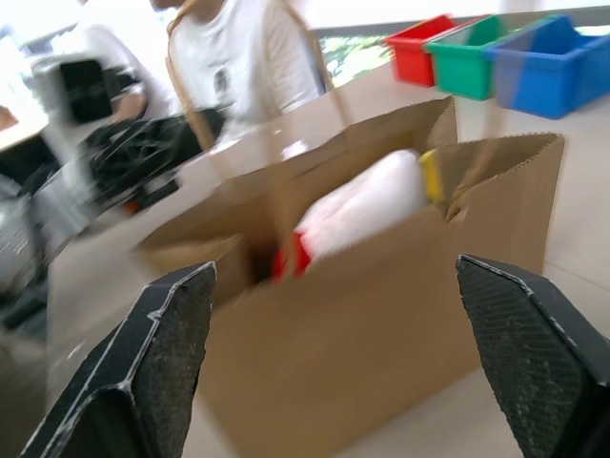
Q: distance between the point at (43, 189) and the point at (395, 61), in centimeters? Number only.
65.2
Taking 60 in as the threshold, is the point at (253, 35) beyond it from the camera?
No
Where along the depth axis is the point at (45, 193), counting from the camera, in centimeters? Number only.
28.1
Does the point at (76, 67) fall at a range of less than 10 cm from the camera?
No
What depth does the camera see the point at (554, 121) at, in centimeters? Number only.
44.6
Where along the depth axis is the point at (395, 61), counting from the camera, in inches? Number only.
28.5
